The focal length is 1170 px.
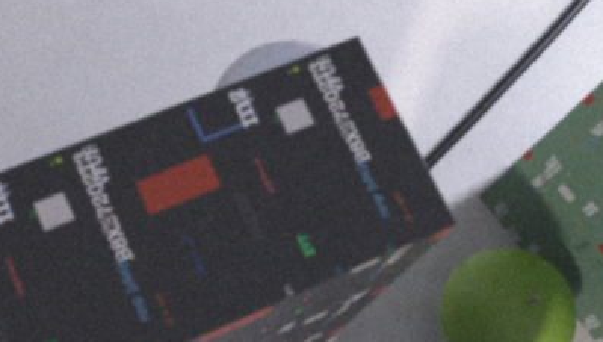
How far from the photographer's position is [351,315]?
39.5 cm

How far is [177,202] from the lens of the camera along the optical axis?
28.4 centimetres

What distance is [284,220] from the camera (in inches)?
11.33

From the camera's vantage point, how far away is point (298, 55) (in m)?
0.488

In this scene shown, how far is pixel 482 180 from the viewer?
23.85 inches

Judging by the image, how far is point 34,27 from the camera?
0.588m

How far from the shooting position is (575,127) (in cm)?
49.4
